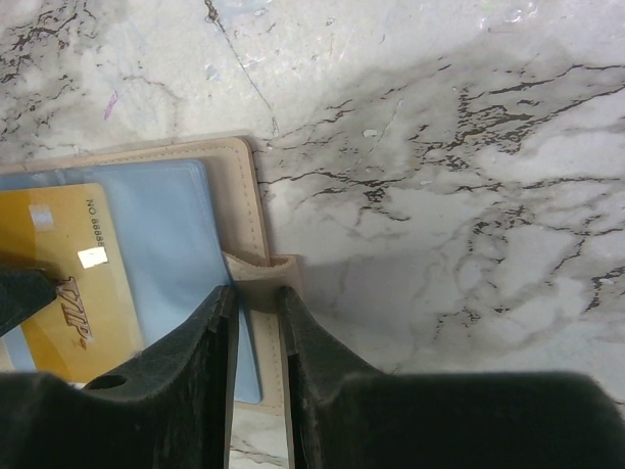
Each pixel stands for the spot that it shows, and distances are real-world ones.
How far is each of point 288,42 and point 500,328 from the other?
103mm

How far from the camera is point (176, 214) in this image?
0.15m

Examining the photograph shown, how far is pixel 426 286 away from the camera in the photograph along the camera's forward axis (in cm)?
13.7

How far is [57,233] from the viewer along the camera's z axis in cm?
15.5

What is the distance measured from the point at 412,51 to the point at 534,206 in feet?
0.17

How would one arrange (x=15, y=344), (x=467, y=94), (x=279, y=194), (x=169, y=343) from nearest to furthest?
(x=169, y=343) → (x=467, y=94) → (x=279, y=194) → (x=15, y=344)

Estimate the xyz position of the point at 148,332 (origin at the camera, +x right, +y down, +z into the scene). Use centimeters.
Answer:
(-6.5, 3.9, 16.9)

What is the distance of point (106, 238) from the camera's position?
6.12 inches

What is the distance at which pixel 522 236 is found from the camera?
124mm

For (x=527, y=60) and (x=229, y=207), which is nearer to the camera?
(x=527, y=60)

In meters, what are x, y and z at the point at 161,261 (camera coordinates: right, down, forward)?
(-0.054, 0.010, 0.155)

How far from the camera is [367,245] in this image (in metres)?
0.14

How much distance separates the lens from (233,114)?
0.14 meters

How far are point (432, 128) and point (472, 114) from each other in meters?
0.01

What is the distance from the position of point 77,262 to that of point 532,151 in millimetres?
153

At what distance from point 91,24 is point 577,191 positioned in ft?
0.50

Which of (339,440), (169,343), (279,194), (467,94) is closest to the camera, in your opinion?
(339,440)

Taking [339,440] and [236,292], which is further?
[236,292]

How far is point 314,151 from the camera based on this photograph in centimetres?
13.3

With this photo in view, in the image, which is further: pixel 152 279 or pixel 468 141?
pixel 152 279

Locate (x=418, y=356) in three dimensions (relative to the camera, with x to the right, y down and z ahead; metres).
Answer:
(0.034, 0.039, 0.146)

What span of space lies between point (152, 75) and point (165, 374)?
0.342ft

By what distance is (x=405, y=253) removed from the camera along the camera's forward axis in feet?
0.45
